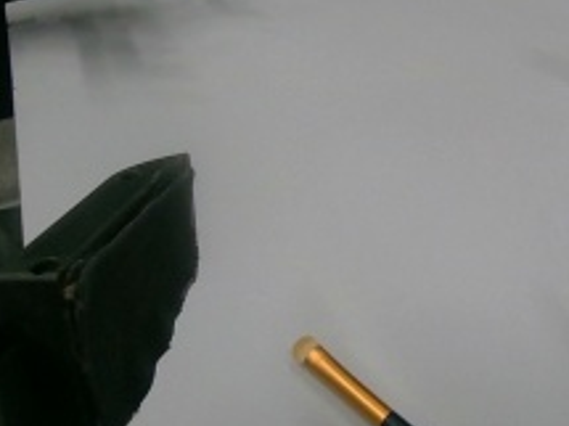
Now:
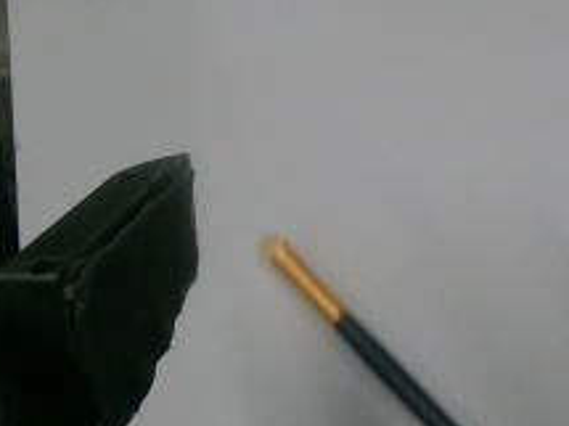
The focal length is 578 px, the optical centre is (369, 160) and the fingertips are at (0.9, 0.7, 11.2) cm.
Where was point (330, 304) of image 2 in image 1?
[377, 407]
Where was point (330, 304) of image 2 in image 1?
[377, 407]
